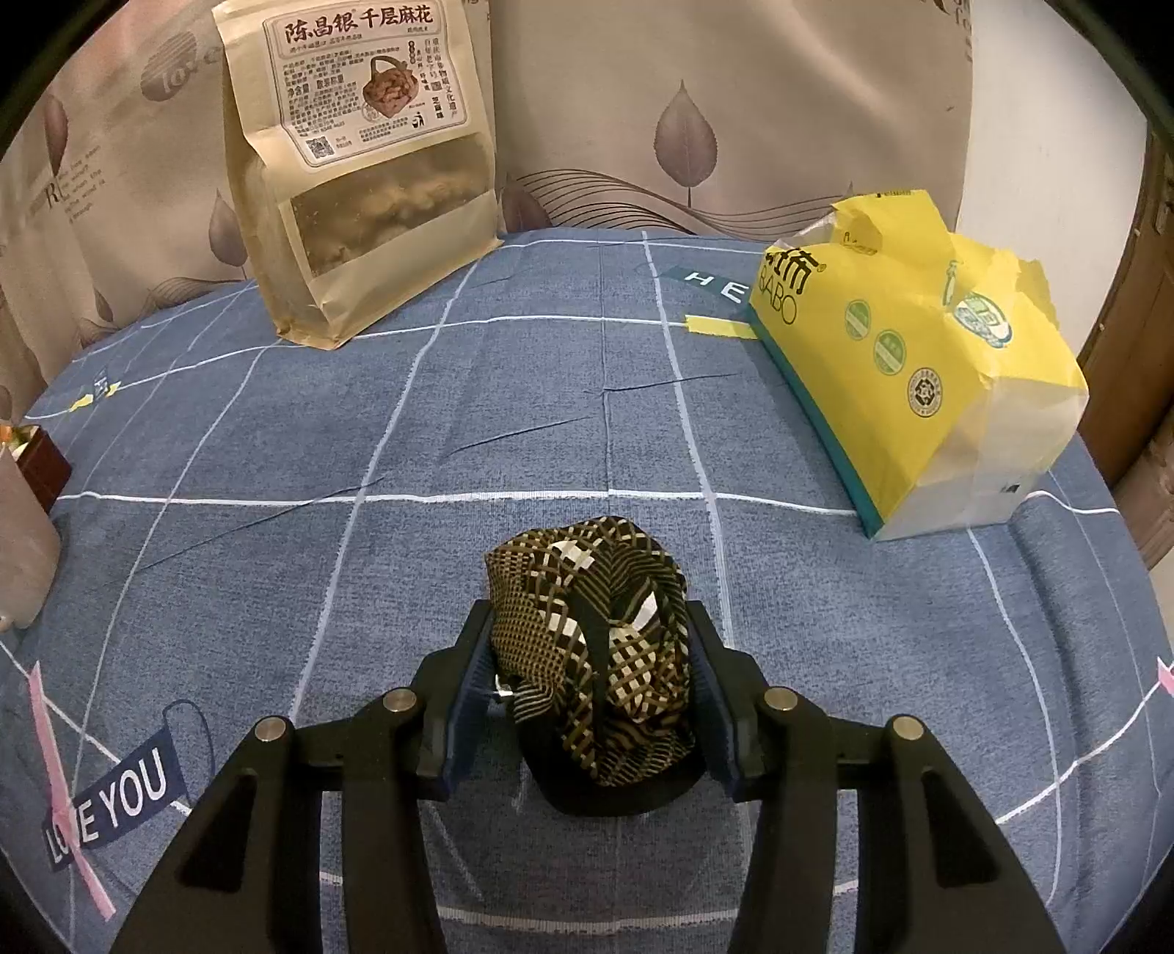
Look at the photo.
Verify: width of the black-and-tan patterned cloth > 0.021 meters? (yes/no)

Yes

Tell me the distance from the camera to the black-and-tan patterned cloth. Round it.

0.10 meters

